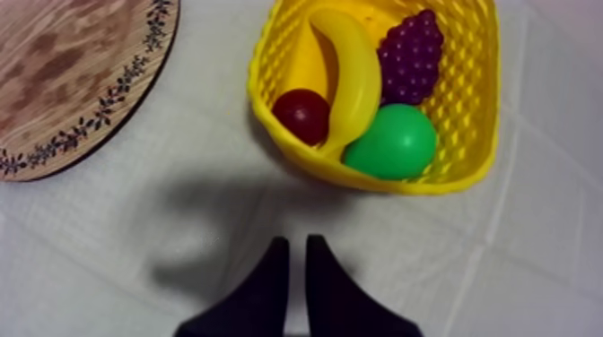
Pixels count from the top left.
[INFO] depth at the purple grapes seen at 411,56 (cm): 28.5
[INFO] depth at the small red fruit seen at 301,115 (cm): 24.1
[INFO] depth at the green pear seen at 397,142 (cm): 24.4
